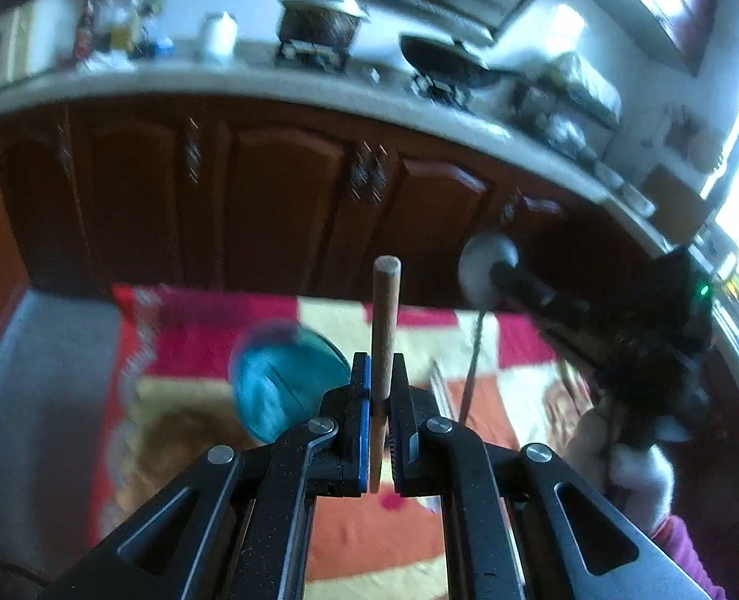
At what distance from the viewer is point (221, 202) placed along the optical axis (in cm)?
70.5

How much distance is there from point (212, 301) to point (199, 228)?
45.7 centimetres

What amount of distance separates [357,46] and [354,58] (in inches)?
1.98

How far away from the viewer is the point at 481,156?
2.341 ft

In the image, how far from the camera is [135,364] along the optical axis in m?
0.351

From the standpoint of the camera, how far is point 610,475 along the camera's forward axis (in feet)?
0.428

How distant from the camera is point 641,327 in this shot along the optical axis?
10.5cm

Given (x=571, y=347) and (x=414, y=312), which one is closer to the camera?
(x=571, y=347)

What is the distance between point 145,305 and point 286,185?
45.1cm

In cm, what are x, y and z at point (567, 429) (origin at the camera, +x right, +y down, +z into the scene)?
(35.7, 23.9, 47.2)

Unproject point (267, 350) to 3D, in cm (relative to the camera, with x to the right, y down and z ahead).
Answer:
(-10.2, 5.1, 30.9)

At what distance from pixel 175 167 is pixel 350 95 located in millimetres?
432

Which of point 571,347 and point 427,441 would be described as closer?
point 427,441

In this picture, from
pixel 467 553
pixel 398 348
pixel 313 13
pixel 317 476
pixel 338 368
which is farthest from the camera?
pixel 313 13

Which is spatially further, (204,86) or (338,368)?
(204,86)

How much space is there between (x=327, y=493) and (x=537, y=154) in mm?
887

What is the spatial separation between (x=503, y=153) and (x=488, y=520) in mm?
822

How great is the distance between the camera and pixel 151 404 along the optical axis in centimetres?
32.4

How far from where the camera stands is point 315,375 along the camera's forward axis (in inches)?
12.83

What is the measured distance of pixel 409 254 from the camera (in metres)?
0.922

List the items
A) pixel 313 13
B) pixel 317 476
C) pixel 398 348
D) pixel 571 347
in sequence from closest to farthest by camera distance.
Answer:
pixel 317 476, pixel 571 347, pixel 398 348, pixel 313 13

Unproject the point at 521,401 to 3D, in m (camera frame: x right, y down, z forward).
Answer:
(0.262, 0.178, 0.497)

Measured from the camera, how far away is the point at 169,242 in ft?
2.474
